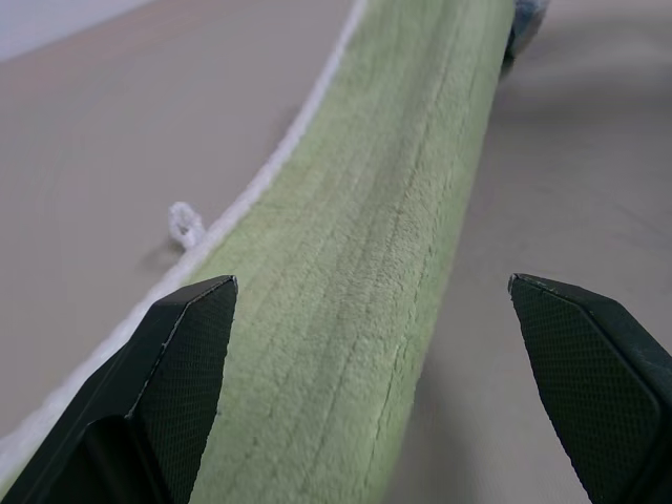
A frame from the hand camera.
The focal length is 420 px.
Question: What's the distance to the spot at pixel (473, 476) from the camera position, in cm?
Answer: 10.9 cm

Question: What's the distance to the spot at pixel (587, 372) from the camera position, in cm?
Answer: 7.2 cm

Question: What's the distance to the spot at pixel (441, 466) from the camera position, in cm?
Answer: 10.9 cm

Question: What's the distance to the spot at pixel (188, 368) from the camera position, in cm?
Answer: 7.3 cm

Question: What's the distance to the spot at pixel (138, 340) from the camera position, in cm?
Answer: 6.7 cm

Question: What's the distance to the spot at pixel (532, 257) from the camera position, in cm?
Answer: 16.5 cm

